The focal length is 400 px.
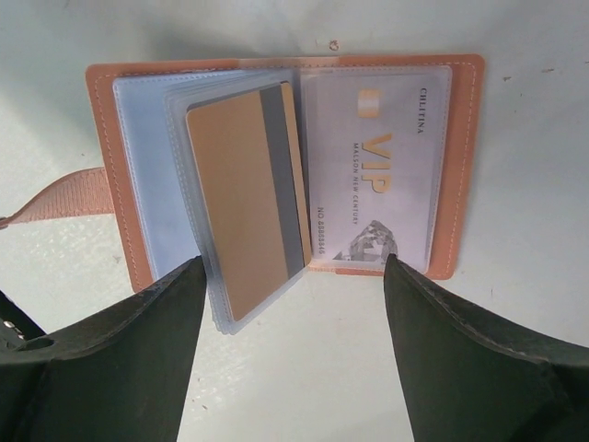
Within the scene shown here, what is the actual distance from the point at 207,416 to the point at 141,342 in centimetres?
21.4

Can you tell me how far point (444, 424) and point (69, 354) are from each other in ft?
0.26

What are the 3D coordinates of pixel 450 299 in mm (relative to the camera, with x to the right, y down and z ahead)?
(40, 20, 101)

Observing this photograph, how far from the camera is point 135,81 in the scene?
151 mm

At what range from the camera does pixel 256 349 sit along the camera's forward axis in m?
0.24

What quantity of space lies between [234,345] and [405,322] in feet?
0.48

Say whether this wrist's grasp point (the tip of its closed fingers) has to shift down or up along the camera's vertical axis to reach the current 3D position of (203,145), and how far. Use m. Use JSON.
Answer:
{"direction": "up", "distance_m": 0.042}

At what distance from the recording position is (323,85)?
0.556 feet

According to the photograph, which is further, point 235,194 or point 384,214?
point 384,214

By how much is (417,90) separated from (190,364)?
13.7cm

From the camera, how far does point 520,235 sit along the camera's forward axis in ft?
0.61

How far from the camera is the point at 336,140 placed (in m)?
0.18

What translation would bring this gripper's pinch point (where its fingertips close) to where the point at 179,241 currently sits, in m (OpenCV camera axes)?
(-0.049, -0.008, 0.021)

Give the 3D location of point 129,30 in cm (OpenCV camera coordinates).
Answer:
(-7.2, -8.3, 17.2)

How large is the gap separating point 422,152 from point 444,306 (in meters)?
0.10

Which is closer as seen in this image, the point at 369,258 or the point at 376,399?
the point at 369,258

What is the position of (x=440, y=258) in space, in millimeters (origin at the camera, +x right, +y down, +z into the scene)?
(72, 18, 195)

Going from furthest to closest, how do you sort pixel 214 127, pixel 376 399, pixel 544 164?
pixel 376 399 → pixel 544 164 → pixel 214 127

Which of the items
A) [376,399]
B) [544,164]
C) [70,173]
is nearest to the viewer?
[544,164]

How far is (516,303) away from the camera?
0.20 metres

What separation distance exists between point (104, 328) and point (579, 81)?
186mm

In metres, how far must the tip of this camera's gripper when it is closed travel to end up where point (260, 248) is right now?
0.02

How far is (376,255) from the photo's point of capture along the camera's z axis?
0.20m

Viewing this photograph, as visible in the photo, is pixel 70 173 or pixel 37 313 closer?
pixel 70 173

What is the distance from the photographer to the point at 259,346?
0.24 metres

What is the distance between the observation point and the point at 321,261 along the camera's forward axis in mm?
200

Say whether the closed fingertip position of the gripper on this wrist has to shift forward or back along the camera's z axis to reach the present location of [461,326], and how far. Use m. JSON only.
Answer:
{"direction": "back", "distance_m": 0.066}
